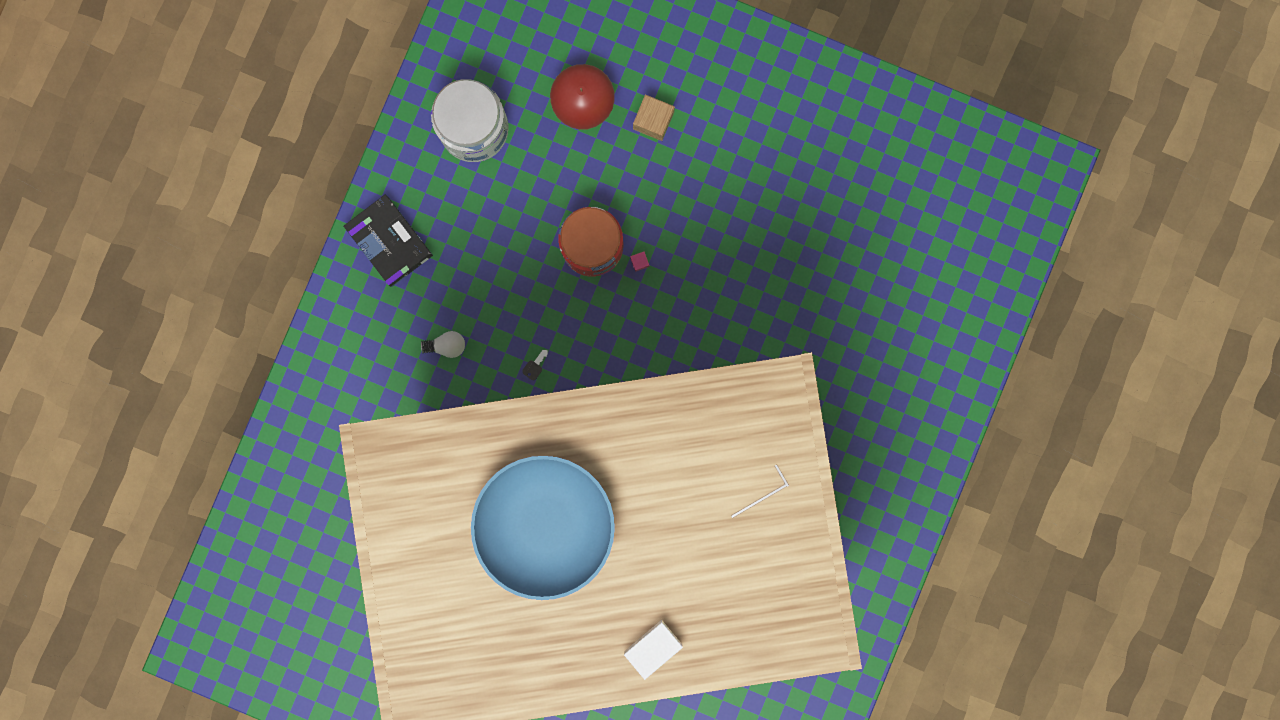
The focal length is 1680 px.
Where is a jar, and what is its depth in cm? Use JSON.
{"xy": [470, 120], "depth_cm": 200.5}
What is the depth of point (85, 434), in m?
2.90
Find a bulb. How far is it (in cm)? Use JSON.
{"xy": [445, 345], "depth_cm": 206.5}
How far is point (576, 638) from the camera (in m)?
1.52
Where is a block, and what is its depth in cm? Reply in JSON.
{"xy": [639, 261], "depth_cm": 208.4}
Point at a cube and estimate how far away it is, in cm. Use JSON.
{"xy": [653, 117], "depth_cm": 207.2}
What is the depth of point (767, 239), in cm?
210.4
